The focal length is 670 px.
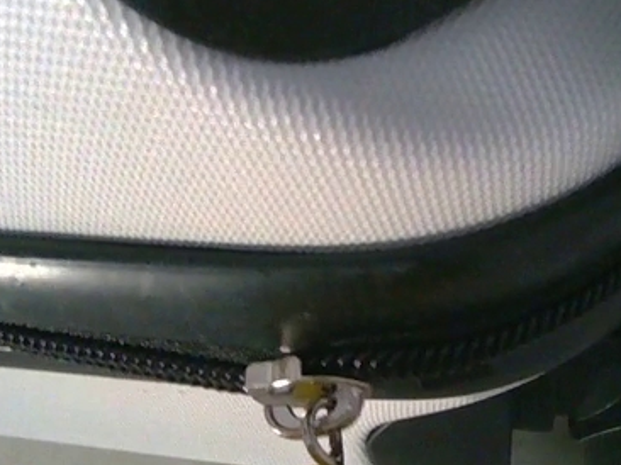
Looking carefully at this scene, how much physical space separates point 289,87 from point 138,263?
30mm

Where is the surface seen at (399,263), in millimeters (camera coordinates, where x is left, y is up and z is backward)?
(-10, -3, -73)

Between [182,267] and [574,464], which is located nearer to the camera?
[182,267]

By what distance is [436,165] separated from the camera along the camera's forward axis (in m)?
0.07

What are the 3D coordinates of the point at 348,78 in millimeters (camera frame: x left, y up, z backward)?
(-4, 14, -62)

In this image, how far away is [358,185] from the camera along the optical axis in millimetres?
68

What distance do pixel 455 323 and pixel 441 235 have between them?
0.01m

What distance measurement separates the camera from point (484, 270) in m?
0.07

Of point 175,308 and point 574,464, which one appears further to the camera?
point 574,464

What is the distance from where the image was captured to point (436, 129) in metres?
0.07

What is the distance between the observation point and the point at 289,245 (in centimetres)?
7.5

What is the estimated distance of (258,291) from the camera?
78 millimetres

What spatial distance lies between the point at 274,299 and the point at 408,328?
0.64 inches

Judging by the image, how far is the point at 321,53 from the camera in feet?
0.20

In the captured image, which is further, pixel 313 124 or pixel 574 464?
pixel 574 464

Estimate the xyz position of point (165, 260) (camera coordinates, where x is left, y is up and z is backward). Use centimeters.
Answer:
(1.7, -0.3, -7.9)

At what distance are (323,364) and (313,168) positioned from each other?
28 millimetres

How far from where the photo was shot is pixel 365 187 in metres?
0.07

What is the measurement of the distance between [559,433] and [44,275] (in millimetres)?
155

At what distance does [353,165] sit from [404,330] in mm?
23

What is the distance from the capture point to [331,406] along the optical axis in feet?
0.28
